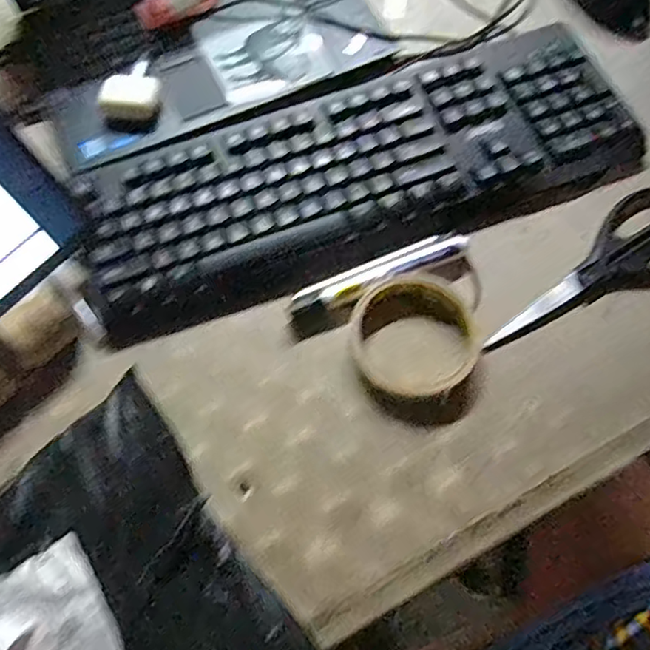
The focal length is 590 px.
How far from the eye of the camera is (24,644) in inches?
12.27

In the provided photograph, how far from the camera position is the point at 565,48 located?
1.647ft

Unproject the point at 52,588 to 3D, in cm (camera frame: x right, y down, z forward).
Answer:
(-14.9, 14.3, 32.0)

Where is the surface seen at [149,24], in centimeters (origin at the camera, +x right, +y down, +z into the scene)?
(-16.6, -28.3, 53.1)

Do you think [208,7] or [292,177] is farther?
[208,7]

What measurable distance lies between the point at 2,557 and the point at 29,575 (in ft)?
0.063

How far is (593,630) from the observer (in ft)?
1.759

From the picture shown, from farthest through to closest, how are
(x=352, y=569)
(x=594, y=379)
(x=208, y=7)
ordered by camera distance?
(x=208, y=7)
(x=594, y=379)
(x=352, y=569)

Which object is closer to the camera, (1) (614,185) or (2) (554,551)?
(1) (614,185)

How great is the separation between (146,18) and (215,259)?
277 mm

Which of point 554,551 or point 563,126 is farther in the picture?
point 554,551

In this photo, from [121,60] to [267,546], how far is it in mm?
438

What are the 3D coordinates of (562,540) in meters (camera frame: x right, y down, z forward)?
(0.219, 0.199, 0.578)

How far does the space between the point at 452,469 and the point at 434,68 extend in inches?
12.57

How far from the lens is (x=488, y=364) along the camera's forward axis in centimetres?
41.9

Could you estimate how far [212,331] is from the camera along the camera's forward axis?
42.0cm

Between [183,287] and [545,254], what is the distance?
273 millimetres

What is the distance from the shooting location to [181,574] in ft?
1.112

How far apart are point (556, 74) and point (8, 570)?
1.723 feet

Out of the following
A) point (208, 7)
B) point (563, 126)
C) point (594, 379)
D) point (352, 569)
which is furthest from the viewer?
point (208, 7)

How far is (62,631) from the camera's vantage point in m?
0.315

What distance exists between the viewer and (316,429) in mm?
397

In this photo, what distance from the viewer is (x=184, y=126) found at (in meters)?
0.492
